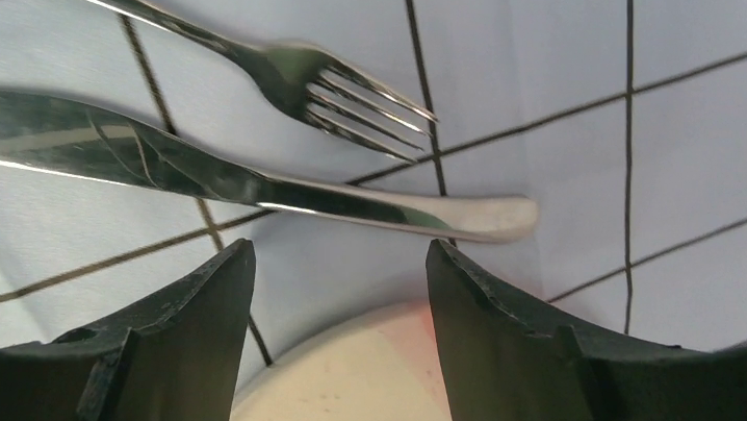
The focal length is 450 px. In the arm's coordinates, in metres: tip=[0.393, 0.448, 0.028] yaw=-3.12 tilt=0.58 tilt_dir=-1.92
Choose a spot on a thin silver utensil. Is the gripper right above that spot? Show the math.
Thin silver utensil: at (43, 133)
Spot straight below the gripper: (332, 230)
Offset right in the picture ≈ -0.085 m
Offset up in the picture ≈ 0.040 m
Picture right, in the arm's axes = (cos(yaw), sin(yaw)) = (cos(-3.12), sin(-3.12)) = (-1.000, -0.022)
Picture up, in the arm's axes = (-sin(yaw), cos(yaw)) = (0.022, -1.000)
Move = offset right * picture right + offset up * picture up = -0.085 * (-1.000, -0.022) + 0.040 * (0.022, -1.000) = (0.086, -0.038) m
Target = tip + move = (0.393, 0.448) + (0.086, -0.038) = (0.479, 0.410) m
Distance to move = sqrt(0.086^2 + (-0.038)^2) = 0.094 m
Lined up (within 0.02 m)? 0.094 >= 0.02, so no
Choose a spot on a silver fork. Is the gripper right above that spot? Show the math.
Silver fork: at (301, 76)
Spot straight below the gripper: (332, 230)
Offset right in the picture ≈ -0.010 m
Offset up in the picture ≈ 0.054 m
Picture right, in the arm's axes = (cos(yaw), sin(yaw)) = (cos(-3.12), sin(-3.12)) = (-1.000, -0.022)
Picture up, in the arm's axes = (-sin(yaw), cos(yaw)) = (0.022, -1.000)
Move = offset right * picture right + offset up * picture up = -0.010 * (-1.000, -0.022) + 0.054 * (0.022, -1.000) = (0.011, -0.054) m
Target = tip + move = (0.393, 0.448) + (0.011, -0.054) = (0.404, 0.394) m
Distance to move = sqrt(0.011^2 + (-0.054)^2) = 0.055 m
Lined up (within 0.02 m)? 0.055 >= 0.02, so no
